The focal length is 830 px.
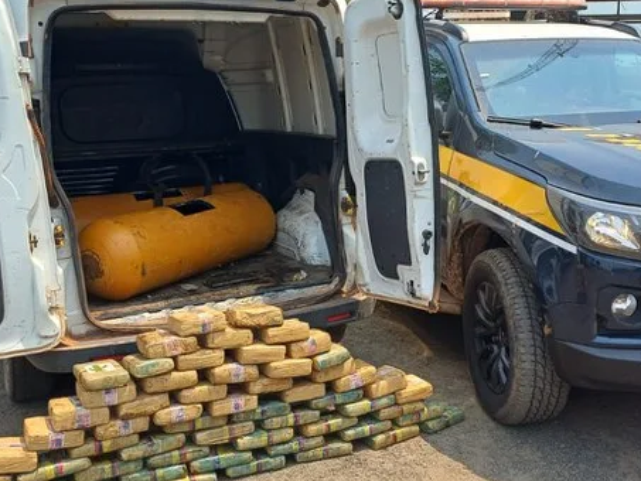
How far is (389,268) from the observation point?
4.12 metres

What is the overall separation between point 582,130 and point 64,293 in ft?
8.29

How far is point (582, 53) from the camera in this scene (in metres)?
4.75

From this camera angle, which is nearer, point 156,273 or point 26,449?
point 26,449

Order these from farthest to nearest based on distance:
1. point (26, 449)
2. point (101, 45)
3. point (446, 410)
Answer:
1. point (101, 45)
2. point (446, 410)
3. point (26, 449)

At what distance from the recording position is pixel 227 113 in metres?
5.86

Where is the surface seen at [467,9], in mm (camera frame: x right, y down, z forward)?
(1033, -1623, 5780)

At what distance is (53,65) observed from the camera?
5407mm

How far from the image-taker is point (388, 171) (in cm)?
400

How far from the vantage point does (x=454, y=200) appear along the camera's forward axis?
14.0 ft

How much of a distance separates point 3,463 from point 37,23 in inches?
69.7

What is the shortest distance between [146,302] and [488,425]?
73.5 inches

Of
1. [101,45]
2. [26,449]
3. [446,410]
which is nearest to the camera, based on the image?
[26,449]

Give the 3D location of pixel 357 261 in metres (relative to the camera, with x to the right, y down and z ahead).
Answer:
(0.19, 0.11, 4.32)

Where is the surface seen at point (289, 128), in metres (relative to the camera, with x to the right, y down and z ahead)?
(-0.19, -0.72, 5.34)

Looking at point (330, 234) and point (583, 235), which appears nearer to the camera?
point (583, 235)

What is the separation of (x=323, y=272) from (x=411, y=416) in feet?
3.87

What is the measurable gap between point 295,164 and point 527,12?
2110 mm

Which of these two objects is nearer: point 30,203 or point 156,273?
point 30,203

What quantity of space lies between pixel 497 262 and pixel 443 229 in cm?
69

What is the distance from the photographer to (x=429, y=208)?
150 inches

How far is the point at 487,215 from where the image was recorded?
3909 mm

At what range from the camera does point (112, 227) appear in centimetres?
448
